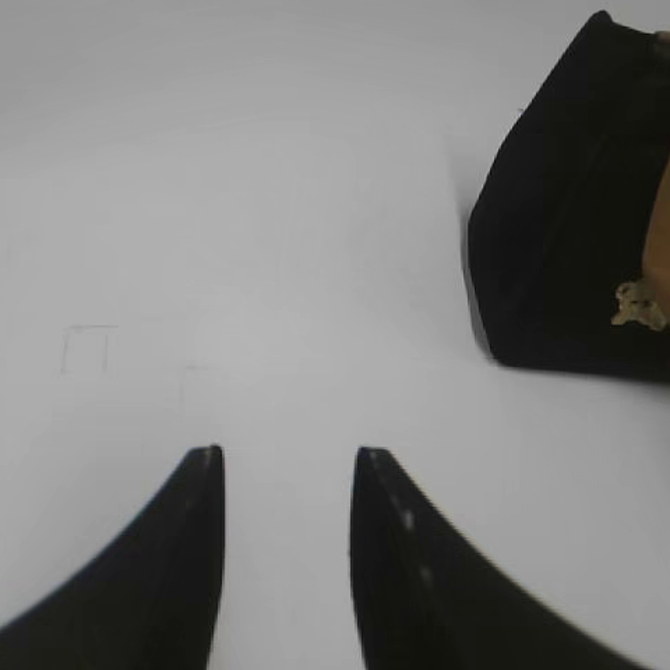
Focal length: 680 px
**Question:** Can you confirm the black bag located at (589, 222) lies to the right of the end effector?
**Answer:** Yes.

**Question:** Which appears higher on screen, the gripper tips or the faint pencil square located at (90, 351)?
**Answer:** The faint pencil square located at (90, 351).

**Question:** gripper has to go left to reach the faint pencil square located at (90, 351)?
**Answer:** Yes.

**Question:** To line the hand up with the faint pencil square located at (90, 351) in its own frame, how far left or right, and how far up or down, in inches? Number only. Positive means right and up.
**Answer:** -4.8, -3.9

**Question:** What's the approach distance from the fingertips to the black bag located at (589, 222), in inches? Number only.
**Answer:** 9.2

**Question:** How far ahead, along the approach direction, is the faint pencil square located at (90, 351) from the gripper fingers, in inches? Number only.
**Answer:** 11.6

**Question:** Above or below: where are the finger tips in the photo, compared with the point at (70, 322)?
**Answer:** Below.

